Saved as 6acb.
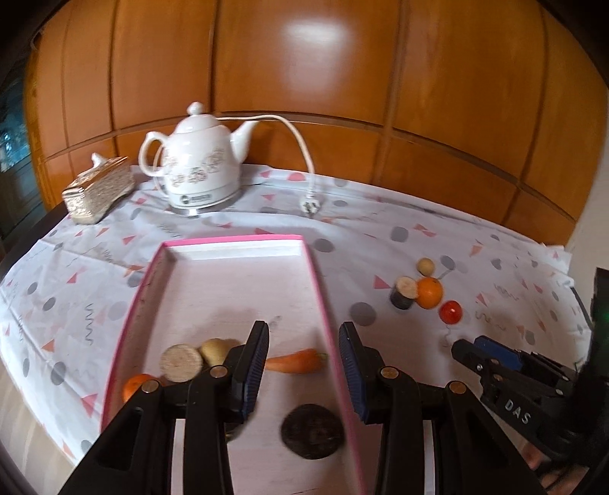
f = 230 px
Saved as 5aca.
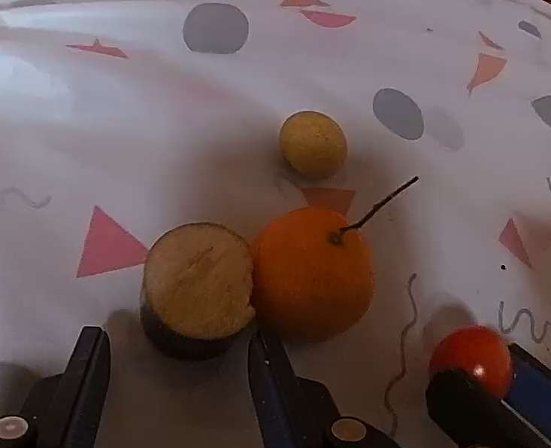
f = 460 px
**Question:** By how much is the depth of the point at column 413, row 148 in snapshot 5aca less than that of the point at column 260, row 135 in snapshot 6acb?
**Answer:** 226 mm

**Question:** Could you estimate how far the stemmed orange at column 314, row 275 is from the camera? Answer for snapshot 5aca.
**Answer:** About 125 mm

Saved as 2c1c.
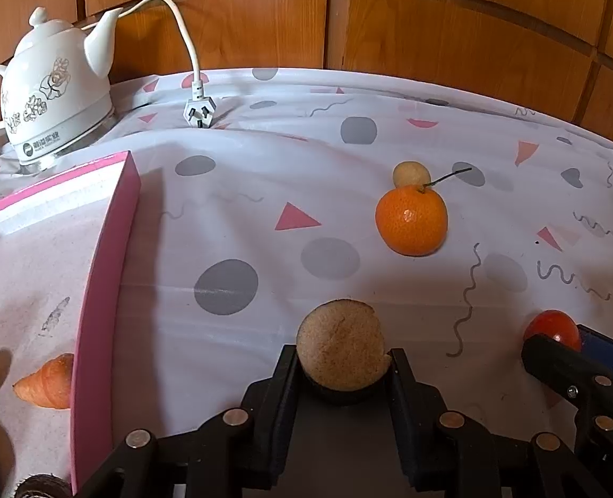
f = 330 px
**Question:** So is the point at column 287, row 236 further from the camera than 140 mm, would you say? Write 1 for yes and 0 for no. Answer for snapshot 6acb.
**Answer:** 1

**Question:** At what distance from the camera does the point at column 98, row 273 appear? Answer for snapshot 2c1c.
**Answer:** About 118 mm

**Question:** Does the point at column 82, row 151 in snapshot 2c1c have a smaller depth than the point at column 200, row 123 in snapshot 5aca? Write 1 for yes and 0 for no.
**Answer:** 0

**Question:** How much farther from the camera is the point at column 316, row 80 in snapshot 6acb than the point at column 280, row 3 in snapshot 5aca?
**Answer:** 101 mm

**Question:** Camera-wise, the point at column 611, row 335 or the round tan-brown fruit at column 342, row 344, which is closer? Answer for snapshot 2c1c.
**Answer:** The round tan-brown fruit at column 342, row 344

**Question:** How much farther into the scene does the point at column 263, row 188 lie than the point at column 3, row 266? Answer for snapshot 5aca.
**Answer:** About 51 mm

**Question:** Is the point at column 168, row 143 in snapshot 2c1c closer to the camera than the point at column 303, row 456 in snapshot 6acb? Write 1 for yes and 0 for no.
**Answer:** 0

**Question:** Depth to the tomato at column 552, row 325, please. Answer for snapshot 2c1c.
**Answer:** About 111 mm

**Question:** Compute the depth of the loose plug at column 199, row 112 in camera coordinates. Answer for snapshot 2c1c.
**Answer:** About 291 mm

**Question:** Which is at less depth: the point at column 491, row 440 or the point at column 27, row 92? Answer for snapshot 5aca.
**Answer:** The point at column 491, row 440

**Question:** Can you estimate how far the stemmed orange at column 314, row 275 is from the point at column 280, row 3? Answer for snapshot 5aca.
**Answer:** About 189 mm

